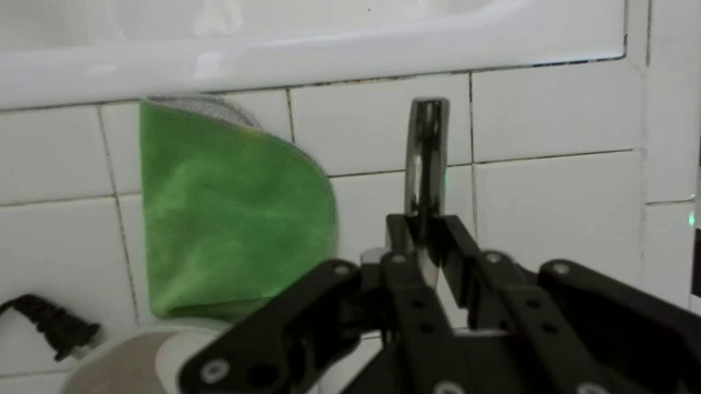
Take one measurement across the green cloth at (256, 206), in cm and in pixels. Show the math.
Real size ≈ 11.0 cm
Endpoints: (144, 212), (335, 203)
Size in pixels = √((335 − 144)² + (212 − 203)²) = 191 px
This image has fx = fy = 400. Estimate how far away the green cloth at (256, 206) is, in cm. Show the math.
Distance from the camera = focal length × real size / size in pixels = 400 × 11.0 / 191 = 23.0 cm
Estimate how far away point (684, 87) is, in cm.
25.3
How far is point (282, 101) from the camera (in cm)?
24.2
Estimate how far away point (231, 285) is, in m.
0.224
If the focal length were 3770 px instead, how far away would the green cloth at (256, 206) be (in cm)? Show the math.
Distance from the camera = focal length × real size / size in pixels = 3770 × 11.0 / 191 = 217.1 cm
